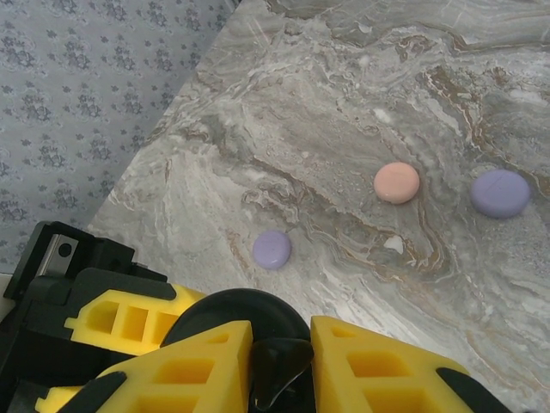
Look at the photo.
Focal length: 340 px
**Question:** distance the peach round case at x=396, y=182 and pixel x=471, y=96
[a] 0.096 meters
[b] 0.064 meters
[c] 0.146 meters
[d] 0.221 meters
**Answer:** [c] 0.146 meters

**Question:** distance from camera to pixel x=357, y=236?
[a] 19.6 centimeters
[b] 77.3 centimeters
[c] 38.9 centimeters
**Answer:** [c] 38.9 centimeters

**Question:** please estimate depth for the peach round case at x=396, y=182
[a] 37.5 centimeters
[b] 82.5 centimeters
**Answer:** [a] 37.5 centimeters

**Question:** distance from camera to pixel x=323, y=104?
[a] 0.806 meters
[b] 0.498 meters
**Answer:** [b] 0.498 meters

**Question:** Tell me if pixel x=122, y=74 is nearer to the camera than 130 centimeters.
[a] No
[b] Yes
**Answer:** [b] Yes

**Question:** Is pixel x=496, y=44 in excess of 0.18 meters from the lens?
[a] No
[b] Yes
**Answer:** [b] Yes

